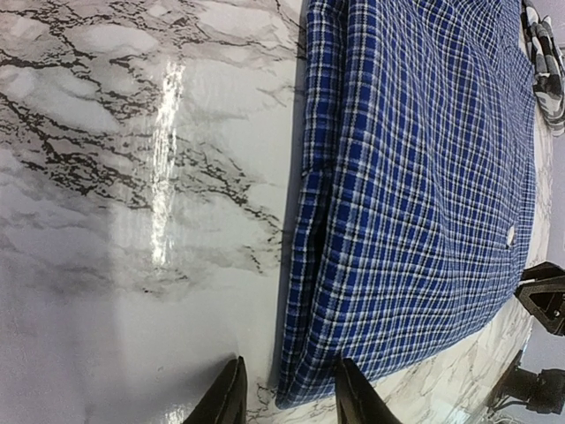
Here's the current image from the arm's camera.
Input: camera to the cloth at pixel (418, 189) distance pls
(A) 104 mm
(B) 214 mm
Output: A
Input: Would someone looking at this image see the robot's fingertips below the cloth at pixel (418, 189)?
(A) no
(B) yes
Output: B
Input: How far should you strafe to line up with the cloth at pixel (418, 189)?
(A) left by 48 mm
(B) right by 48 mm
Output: B
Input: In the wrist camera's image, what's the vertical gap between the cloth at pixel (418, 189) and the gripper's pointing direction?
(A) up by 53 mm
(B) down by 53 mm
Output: A
